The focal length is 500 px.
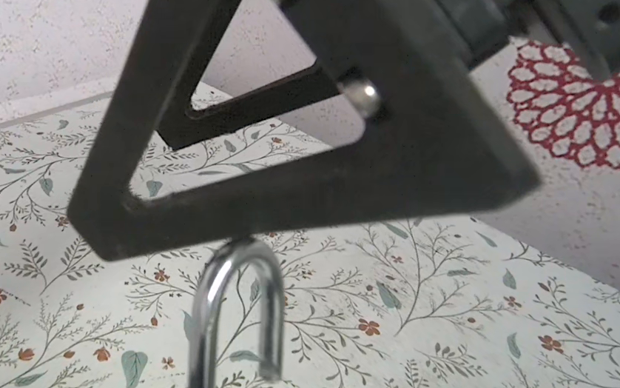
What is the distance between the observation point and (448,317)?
51.2cm

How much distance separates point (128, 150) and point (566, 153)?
0.65 meters

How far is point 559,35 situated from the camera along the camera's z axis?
0.299 ft

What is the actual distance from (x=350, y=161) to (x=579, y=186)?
648mm

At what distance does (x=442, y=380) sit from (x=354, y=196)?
1.285ft

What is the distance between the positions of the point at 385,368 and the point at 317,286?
86 millimetres

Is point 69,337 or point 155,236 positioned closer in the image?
point 155,236

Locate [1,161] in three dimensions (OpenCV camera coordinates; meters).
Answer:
(-0.336, -0.033, 0.479)

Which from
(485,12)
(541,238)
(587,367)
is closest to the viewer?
(485,12)

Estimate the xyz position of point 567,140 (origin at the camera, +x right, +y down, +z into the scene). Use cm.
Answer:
(26.5, -5.7, 66.8)

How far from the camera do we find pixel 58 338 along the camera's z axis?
1.120 feet

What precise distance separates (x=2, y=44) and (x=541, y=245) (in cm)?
69.4

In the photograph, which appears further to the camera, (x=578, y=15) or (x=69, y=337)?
(x=69, y=337)

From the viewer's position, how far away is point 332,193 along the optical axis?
91 millimetres

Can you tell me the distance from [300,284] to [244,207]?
39.3cm

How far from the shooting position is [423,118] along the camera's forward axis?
0.08 meters

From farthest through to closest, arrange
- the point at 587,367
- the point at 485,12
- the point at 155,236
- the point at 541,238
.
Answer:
the point at 541,238 > the point at 587,367 > the point at 155,236 > the point at 485,12

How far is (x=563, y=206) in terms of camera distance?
0.69 meters

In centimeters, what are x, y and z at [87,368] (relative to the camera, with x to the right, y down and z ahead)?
(-15.7, 11.9, 33.3)

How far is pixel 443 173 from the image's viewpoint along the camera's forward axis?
0.09 metres

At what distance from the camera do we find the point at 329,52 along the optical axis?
0.261ft

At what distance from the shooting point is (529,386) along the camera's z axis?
1.565ft
